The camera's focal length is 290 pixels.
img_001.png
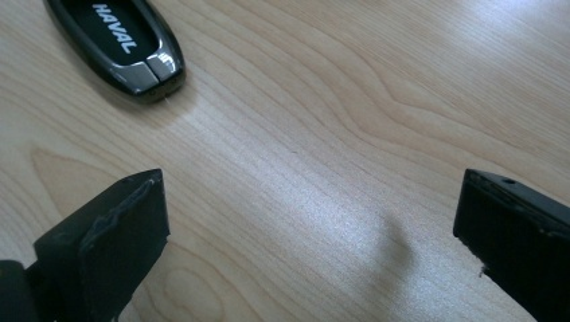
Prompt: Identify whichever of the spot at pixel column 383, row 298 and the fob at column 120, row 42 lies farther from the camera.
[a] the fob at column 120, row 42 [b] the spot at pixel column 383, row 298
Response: a

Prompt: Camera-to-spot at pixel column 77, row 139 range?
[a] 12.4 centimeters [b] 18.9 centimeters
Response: a

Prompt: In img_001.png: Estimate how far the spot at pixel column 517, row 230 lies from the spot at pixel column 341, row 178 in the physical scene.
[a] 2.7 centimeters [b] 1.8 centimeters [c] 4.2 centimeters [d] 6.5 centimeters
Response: d

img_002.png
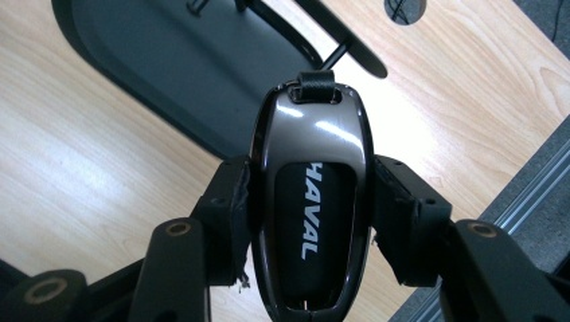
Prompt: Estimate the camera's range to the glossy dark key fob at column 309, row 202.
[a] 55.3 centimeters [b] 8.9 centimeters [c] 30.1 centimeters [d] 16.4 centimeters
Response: b

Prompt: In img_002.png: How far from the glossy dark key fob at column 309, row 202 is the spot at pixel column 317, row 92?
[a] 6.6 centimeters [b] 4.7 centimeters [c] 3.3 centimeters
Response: c

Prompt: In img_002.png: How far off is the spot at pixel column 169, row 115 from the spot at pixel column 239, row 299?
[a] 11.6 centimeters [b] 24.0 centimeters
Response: b

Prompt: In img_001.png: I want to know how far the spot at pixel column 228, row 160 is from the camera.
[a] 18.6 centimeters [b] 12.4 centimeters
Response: b

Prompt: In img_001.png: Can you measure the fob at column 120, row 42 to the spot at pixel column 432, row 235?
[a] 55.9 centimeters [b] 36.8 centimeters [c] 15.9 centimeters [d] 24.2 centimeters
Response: c

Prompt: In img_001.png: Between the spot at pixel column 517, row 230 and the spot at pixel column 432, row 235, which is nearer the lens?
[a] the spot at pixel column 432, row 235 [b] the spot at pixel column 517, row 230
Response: b

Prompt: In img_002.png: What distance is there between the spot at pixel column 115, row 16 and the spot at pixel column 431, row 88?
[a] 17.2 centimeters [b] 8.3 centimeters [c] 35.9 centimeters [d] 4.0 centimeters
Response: c

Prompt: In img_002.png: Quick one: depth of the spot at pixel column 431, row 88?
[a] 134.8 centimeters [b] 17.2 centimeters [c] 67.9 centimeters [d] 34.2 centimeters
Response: d

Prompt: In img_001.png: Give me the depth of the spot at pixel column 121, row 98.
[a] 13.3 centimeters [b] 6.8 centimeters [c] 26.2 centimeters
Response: a

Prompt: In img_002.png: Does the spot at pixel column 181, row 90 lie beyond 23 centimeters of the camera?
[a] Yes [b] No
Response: a

